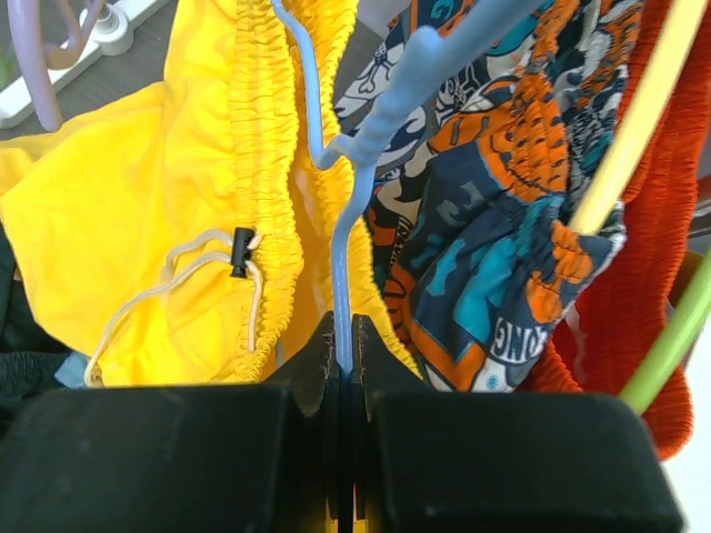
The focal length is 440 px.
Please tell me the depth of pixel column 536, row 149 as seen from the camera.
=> Approximately 211mm
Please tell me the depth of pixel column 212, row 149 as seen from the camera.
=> Approximately 228mm
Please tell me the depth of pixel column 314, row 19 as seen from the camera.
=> Approximately 203mm
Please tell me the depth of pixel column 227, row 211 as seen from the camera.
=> Approximately 227mm
